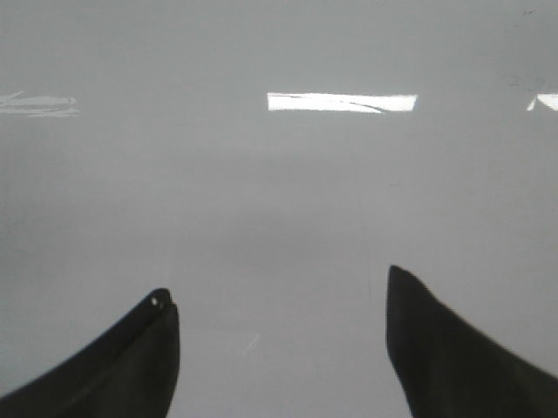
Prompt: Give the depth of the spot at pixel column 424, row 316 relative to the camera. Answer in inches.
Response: around 3.6 inches

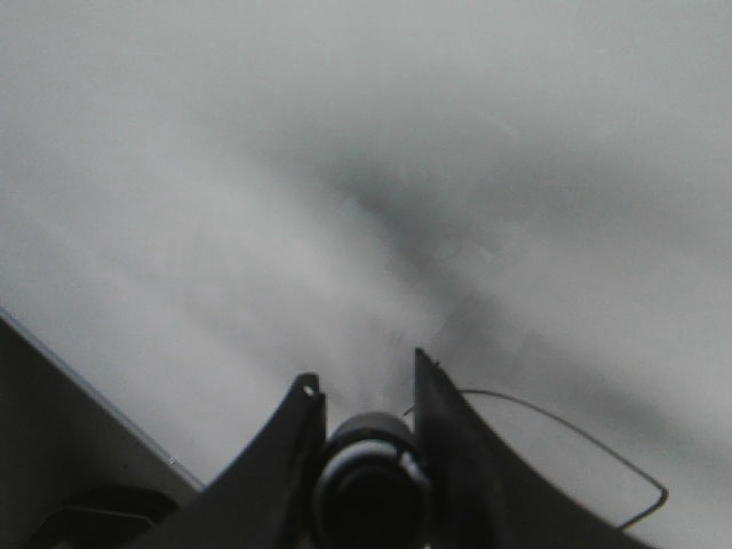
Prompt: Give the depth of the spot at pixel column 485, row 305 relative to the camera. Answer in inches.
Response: around 6.4 inches

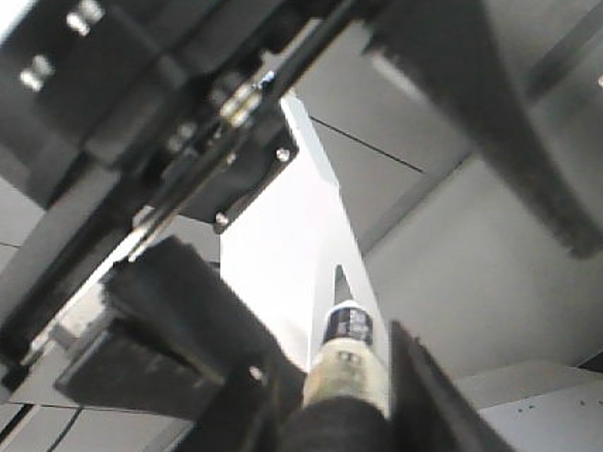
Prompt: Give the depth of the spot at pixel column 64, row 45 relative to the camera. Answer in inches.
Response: around 4.3 inches

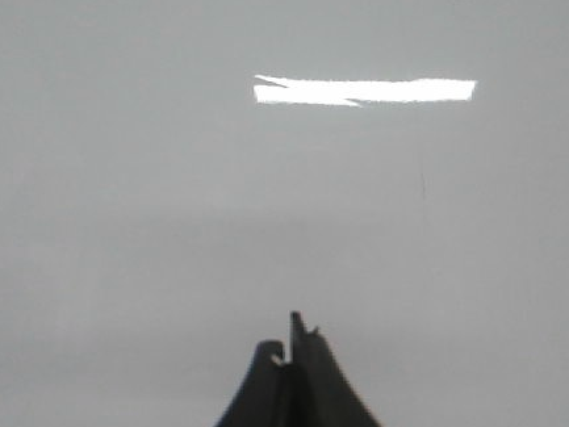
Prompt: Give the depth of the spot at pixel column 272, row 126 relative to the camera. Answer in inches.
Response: around 13.4 inches

